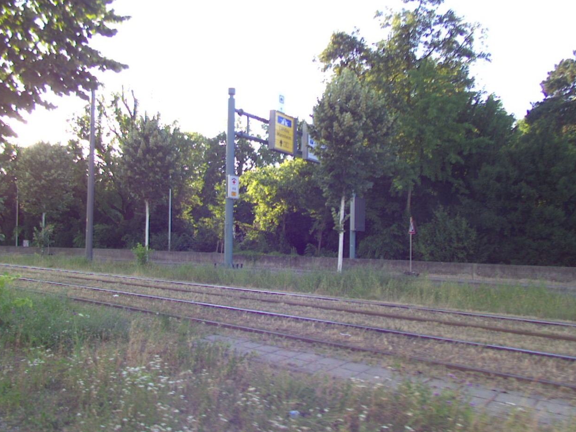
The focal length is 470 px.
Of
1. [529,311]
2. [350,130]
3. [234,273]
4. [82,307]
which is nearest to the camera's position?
[82,307]

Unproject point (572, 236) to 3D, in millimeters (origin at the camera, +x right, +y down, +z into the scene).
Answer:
(12891, 936, 22635)

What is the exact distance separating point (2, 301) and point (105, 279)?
376 inches

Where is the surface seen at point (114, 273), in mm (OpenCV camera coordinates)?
(-7006, 2248, 18136)

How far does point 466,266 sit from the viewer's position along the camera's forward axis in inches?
928

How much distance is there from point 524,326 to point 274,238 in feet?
79.0

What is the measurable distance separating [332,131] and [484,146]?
15869 millimetres

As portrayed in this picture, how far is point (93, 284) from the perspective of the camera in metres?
13.8

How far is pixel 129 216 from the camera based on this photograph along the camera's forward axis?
4544 cm

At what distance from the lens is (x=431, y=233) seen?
2599 cm

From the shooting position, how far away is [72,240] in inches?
1826

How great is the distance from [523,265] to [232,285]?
15760 millimetres

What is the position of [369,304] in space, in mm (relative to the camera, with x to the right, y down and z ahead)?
(1812, 1943, 10695)

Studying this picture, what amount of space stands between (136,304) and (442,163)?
22.4m

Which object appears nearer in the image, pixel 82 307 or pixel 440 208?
pixel 82 307

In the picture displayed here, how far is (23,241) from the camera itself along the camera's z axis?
5136 cm

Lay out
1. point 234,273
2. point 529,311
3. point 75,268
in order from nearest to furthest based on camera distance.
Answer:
point 529,311 → point 234,273 → point 75,268

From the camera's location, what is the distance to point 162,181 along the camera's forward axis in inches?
803

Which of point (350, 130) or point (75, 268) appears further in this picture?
point (75, 268)

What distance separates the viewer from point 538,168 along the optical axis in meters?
23.4

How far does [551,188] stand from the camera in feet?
76.6

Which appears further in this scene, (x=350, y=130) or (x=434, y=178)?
(x=434, y=178)

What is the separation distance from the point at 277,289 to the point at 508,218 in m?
15.9
